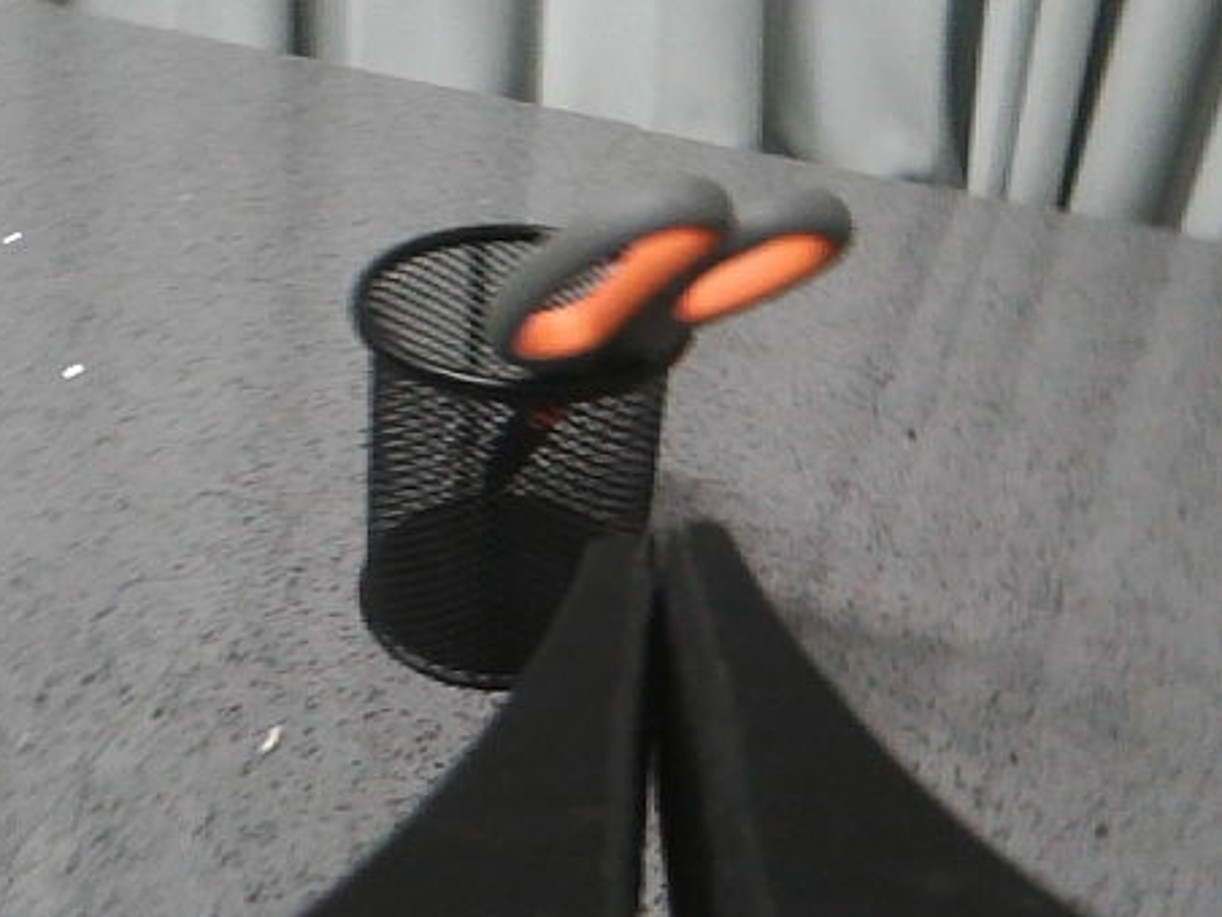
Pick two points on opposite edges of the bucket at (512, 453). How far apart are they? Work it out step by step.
Physical size ~ 7.5 cm
Opposite edges: (370, 459), (659, 451)
Apparent size = sqrt((659 - 370)**2 + (459 - 451)**2) = 289 px
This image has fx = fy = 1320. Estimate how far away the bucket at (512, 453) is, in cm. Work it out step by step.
Depth = focal length * physical size / apparent size = 1320 * 7.5 / 289 = 34.3 cm
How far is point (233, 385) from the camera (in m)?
0.466
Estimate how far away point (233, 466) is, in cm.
42.5
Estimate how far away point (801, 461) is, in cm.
46.6
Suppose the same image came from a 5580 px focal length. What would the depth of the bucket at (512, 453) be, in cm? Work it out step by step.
Depth = focal length * physical size / apparent size = 5580 * 7.5 / 289 = 144.8 cm
